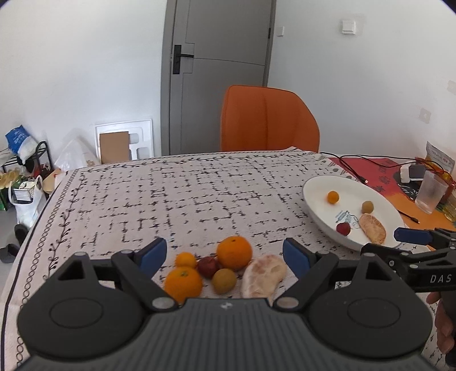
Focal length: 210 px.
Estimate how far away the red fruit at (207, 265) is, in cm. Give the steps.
Actual size ≈ 2.4 cm
Edge pixels: (199, 258), (215, 272)
Apparent size = √((215 - 199)² + (272 - 258)²) = 21 px
Depth = focal length · actual size / apparent size = 210 · 2.4 / 21 = 24.0 cm
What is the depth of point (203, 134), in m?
1.730
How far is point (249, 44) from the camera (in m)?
1.432
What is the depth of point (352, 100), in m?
0.919
